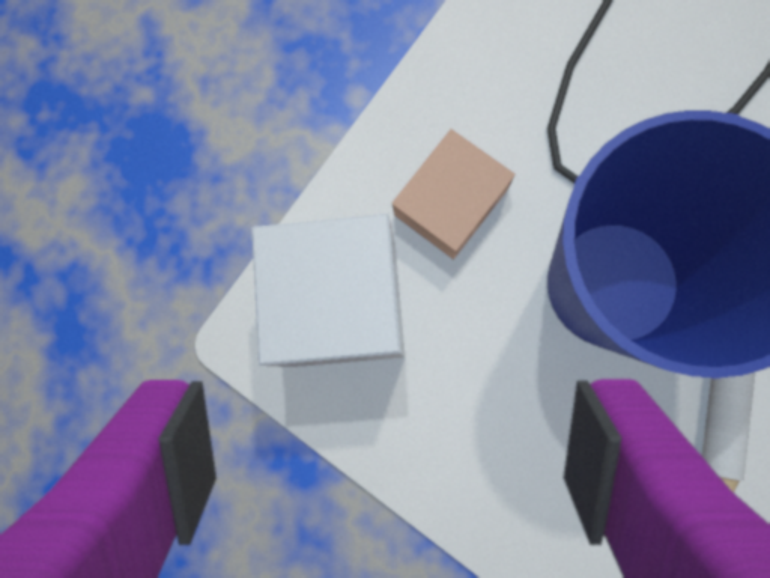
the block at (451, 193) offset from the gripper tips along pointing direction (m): 0.145
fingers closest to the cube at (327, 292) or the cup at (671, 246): cube
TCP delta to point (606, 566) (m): right 0.086; down 0.125; forward 0.082
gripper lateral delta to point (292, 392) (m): left 0.041
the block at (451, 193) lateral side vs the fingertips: right
